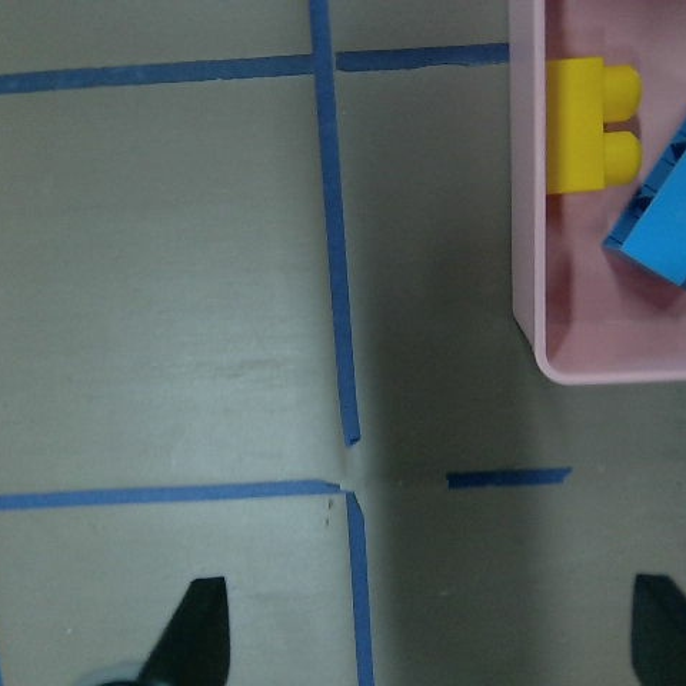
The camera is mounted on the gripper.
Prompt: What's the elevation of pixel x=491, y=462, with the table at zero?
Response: 0.00 m.

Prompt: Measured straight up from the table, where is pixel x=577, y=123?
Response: 0.04 m.

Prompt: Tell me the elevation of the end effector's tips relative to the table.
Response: 0.22 m.

